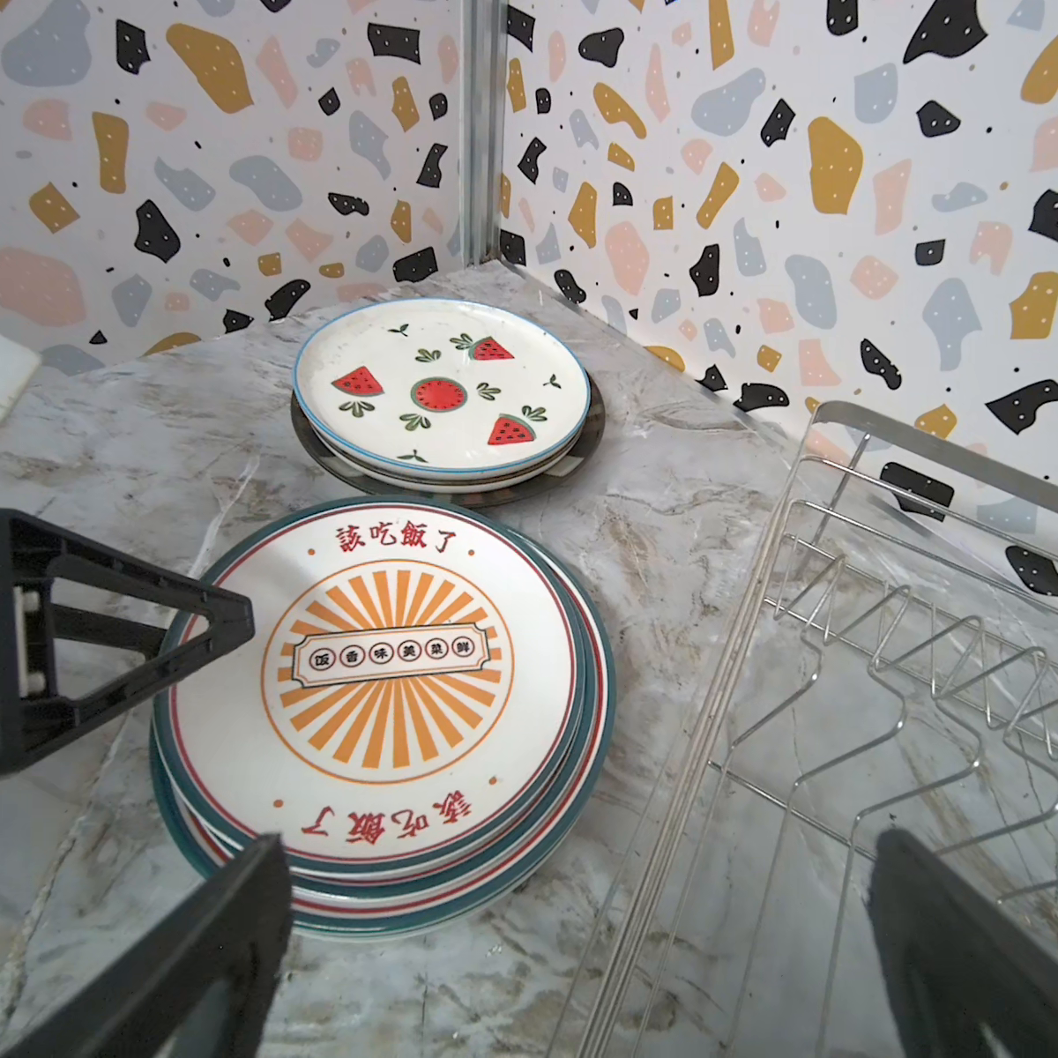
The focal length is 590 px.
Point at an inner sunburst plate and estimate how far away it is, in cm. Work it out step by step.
Pixel: (381, 729)
Edges: (318, 862), (431, 504)
Apparent span = sqrt((431 - 318)^2 + (862 - 504)^2) = 375 px
True span: about 17.4 cm
Depth = focal length * true span / apparent span = 590 * 17.4 / 375 = 27.4 cm
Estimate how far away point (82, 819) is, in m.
0.25
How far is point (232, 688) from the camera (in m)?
0.26
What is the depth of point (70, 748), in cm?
26.5
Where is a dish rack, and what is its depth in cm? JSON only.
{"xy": [916, 699], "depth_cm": 35.1}
